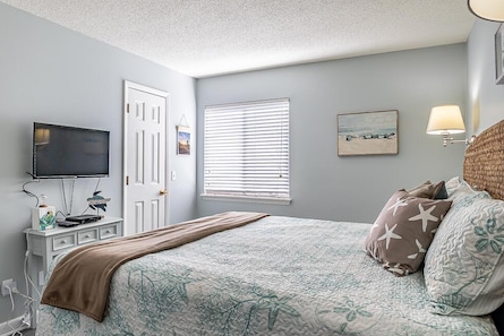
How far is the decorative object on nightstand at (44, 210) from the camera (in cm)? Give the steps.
Opposite edges: (42, 195), (42, 230)
Real size ~ 29.2 cm
Apparent size = 230 - 195 = 35 px
Focal length ~ 350 px
Depth = focal length * real size / apparent size = 350 * 29.2 / 35 = 292.0 cm
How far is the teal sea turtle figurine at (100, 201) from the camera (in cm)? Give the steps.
Opposite edges: (86, 199), (110, 199)
Real size ~ 22.9 cm
Apparent size = 110 - 86 = 24 px
Depth = focal length * real size / apparent size = 350 * 22.9 / 24 = 334.0 cm
